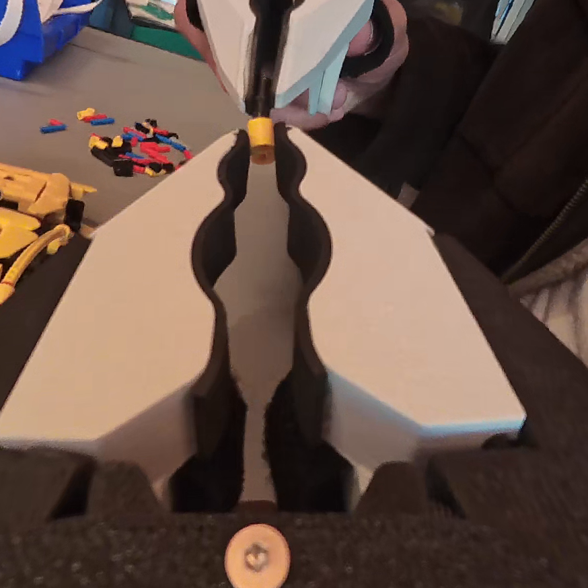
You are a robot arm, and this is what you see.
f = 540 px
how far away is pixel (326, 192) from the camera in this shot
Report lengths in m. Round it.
Roughly 0.11m
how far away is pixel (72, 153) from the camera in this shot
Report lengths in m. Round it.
Roughly 0.42m
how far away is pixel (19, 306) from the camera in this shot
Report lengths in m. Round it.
Roughly 0.08m
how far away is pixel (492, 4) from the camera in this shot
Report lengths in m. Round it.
Roughly 1.14m
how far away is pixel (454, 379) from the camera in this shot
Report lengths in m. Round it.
Roughly 0.08m
